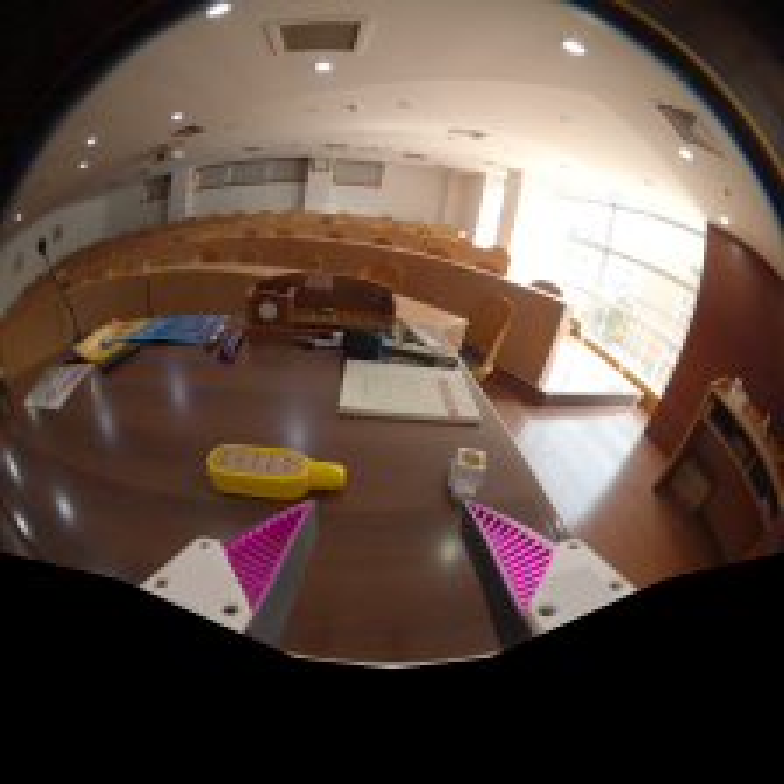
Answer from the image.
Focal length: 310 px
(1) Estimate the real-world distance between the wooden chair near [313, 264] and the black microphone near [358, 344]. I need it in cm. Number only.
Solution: 224.6
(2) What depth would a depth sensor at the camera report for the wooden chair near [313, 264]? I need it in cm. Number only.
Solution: 254.7
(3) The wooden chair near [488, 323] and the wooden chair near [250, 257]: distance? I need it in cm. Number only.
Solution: 249.3
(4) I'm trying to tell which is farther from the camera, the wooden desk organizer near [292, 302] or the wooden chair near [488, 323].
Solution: wooden chair
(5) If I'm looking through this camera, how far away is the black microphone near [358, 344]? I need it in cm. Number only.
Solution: 66.6
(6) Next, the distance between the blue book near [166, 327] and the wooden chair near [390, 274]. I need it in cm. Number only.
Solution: 216.9
